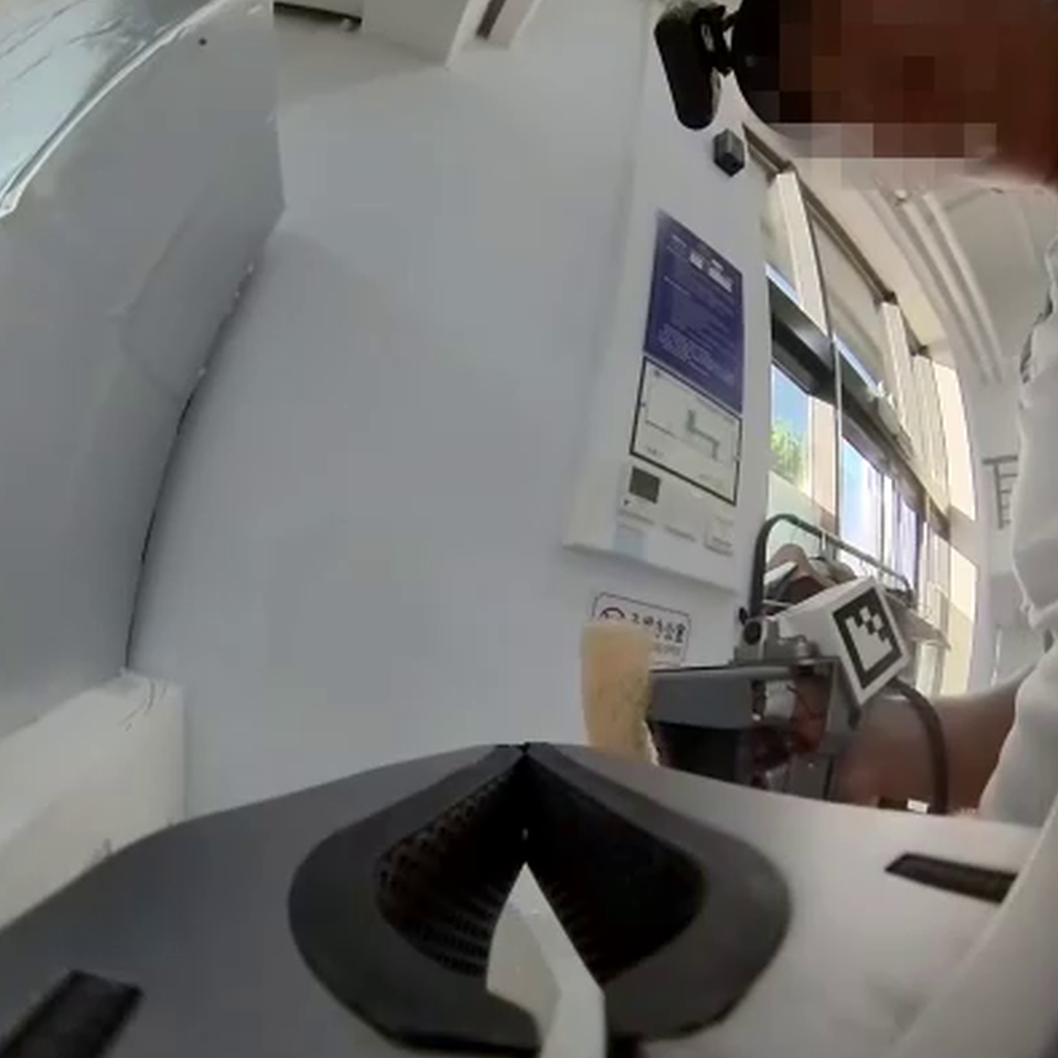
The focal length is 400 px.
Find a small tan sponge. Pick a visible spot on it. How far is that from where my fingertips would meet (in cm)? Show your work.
Where the fingertips would meet: at (550, 724), depth ~ 11.0 cm
Small tan sponge: at (612, 649), depth ~ 22.5 cm
Forward = object depth - fingertip depth = 22.5 - 11.0 = 11.5 cm
Right of the fingertips ~ 4.3 cm
Down from the fingertips ~ 1.0 cm
Distance = sqrt(forward**2 + right**2 + down**2) = sqrt(11.5**2 + 4.3**2 + 1.0**2) = 12.3 cm
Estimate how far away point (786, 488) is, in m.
1.548
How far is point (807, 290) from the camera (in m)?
1.842
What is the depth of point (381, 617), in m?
0.543
